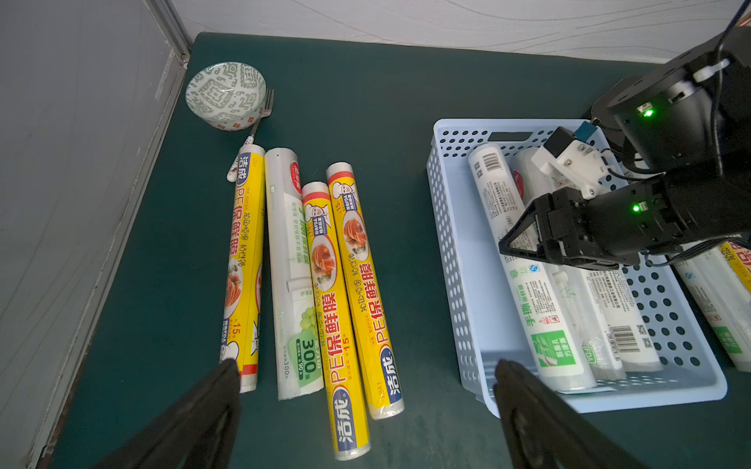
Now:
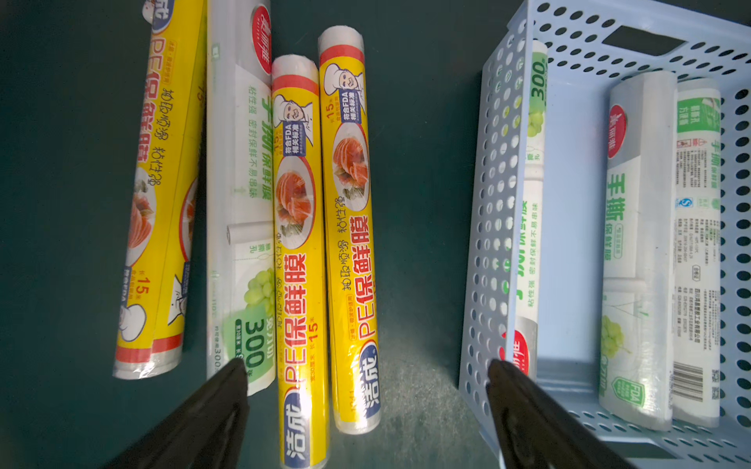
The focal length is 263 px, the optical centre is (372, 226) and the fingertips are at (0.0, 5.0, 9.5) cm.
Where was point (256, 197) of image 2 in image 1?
[301, 262]
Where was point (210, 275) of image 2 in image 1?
[277, 314]
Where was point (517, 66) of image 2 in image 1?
[438, 163]
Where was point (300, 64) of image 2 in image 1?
[318, 185]
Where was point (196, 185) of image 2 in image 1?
[262, 265]
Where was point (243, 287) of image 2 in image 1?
[299, 318]
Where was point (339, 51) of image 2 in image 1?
[339, 175]
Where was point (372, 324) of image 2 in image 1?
[385, 334]
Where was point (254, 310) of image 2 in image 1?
[306, 332]
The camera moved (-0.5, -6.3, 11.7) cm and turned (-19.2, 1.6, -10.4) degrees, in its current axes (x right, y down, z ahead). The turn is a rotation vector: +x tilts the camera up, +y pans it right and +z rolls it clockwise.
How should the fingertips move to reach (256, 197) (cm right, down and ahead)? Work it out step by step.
Match in image 1: (301, 262)
Lens distortion: small
Without the rotation = (301, 262) rotated by (19.2, -1.6, 10.4) degrees = (294, 159)
Parallax in x = 294 - 256 = 38 px
Pixels from centre = 294 - 372 = -78 px
Depth = (focal length × move right - pixels from centre × move ahead) / parallax = (263 × (-0.5) - (-78) × 11.7) / 38 = (-131.5 - (-912.6)) / 38 = 781.1 / 38 = 20.6 cm
Right of the camera = (x - centre x) × depth / focal length = (256 - 372) × 20.6 / 263 = -9.1 cm
Down from the camera = (y - centre y) × depth / focal length = (197 - 226) × 20.6 / 263 = -2.3 cm
From the fingertips = (right, down, depth) - fingertips = (-9.1, -2.3, 20.6) - (0.0, 5.0, 9.5) = (-9.1, -7.3, 11.1) cm
Is that point where the fingertips would close? no
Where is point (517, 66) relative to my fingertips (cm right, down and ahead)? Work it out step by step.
Match in image 1: (438, 163)
Lens distortion: small
Without the rotation = (438, 163) rotated by (19.2, -1.6, 10.4) degrees = (460, 74)
Parallax in x = 460 - 517 = -57 px
Pixels from centre = 460 - 372 = 88 px
Depth = (focal length × move right - pixels from centre × move ahead) / parallax = (263 × (-0.5) - 88 × 11.7) / (-57) = (-131.5 - 1029.6) / (-57) = -1161.1 / (-57) = 20.4 cm
Right of the camera ≈ 11.3 cm
Down from the camera ≈ -11.7 cm
From the fingertips = (right, down, depth) - fingertips = (11.3, -11.7, 20.4) - (0.0, 5.0, 9.5) = (11.3, -16.7, 10.9) cm
Is that point where the fingertips would close? no
